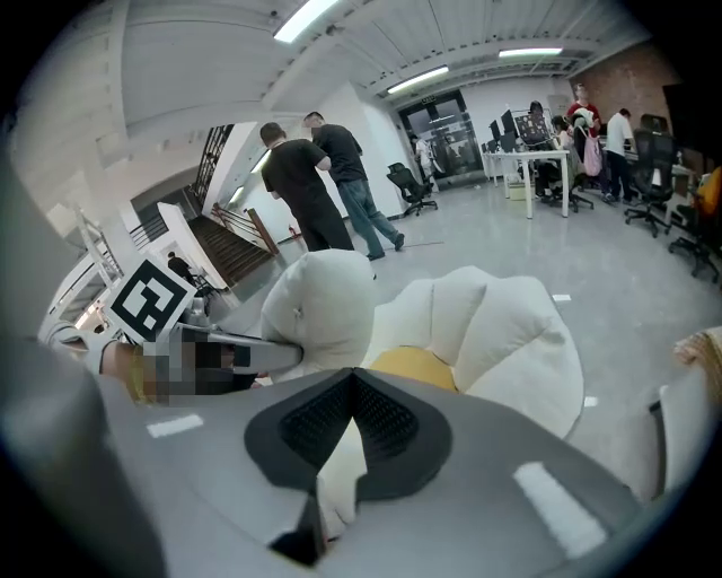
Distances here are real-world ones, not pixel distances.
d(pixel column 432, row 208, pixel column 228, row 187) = 18.7 ft
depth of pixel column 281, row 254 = 12.2 ft
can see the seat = Y
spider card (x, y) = can't see any spider card
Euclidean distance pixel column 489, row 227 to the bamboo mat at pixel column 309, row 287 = not in frame
